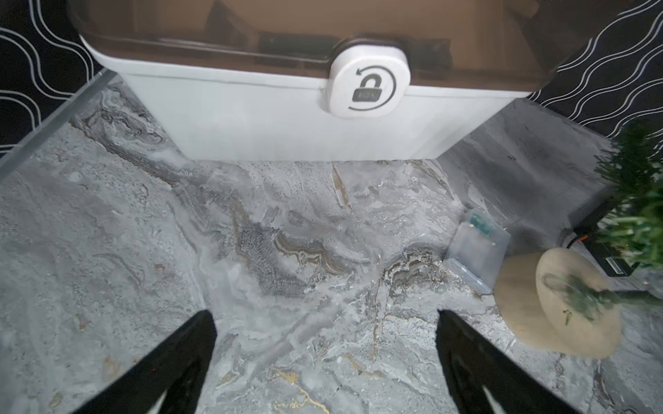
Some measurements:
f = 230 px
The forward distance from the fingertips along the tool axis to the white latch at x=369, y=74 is 9.2cm.
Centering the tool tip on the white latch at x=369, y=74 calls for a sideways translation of 2.6cm right.
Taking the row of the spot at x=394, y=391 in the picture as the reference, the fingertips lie above it.
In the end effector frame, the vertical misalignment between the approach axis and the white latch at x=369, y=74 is 8.6cm up.
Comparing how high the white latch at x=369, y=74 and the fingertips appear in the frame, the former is higher.
